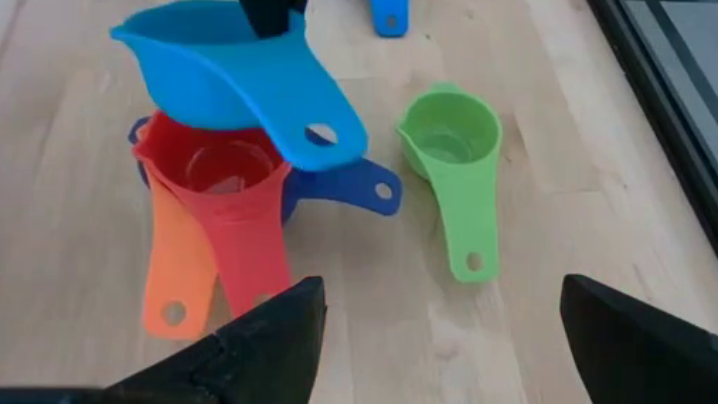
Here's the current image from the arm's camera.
- more distant of pixel (398, 223) / pixel (313, 155): Pixel (398, 223).
- more distant of pixel (373, 359) / pixel (684, 112): Pixel (684, 112).
- more distant of pixel (476, 0) / pixel (211, 182): Pixel (476, 0).
- pixel (674, 271) z-depth: 11.1 inches.
